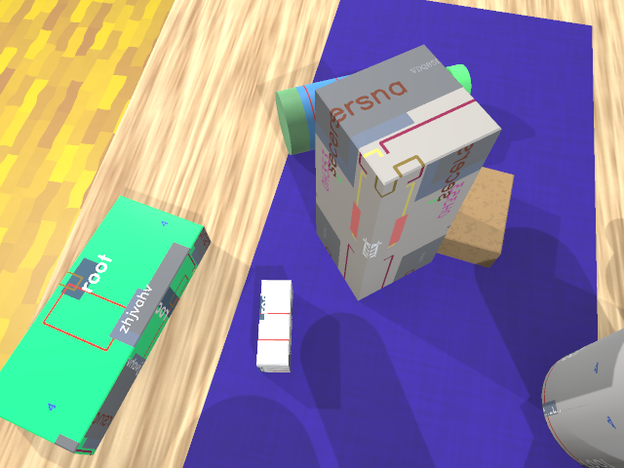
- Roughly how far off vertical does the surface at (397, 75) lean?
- 90°
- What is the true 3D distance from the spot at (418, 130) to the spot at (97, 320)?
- 23.1 centimetres
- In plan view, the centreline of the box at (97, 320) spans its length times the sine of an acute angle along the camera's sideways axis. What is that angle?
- 23°
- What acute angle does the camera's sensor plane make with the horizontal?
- 27°
